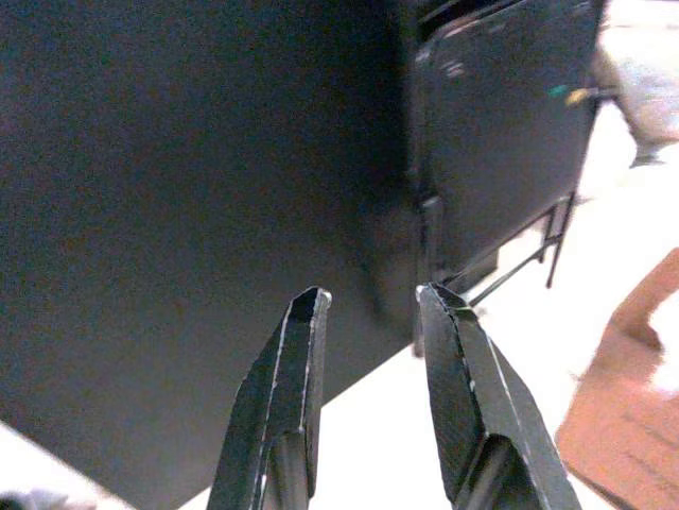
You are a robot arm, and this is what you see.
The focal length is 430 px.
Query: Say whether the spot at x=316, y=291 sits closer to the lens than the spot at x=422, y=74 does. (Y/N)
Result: Y
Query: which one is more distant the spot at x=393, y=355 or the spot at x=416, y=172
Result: The spot at x=393, y=355
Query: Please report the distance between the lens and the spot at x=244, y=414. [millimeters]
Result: 71 mm
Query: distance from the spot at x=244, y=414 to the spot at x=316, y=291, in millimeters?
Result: 36 mm
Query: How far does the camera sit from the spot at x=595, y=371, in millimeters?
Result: 628 mm
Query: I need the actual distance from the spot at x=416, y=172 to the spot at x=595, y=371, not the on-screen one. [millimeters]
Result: 392 mm
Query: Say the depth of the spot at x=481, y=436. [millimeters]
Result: 66 mm
